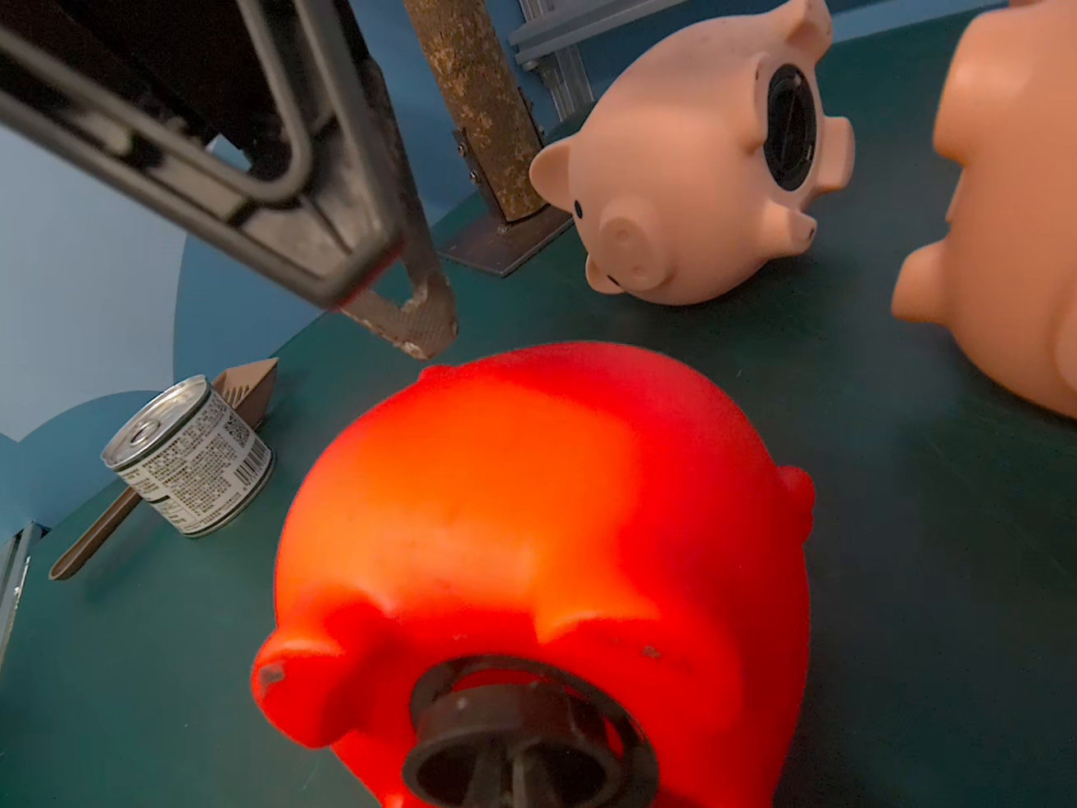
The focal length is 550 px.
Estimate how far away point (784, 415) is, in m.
0.205
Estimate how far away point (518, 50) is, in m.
0.669
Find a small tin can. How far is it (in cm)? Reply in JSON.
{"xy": [184, 452], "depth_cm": 32.7}
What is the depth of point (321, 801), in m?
0.182
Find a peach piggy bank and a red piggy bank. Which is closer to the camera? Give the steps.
Peach piggy bank: pixel (698, 161), depth ≈ 22.1 cm
Red piggy bank: pixel (556, 510), depth ≈ 8.2 cm
Comparison: 8.2 < 22.1
Closer: red piggy bank
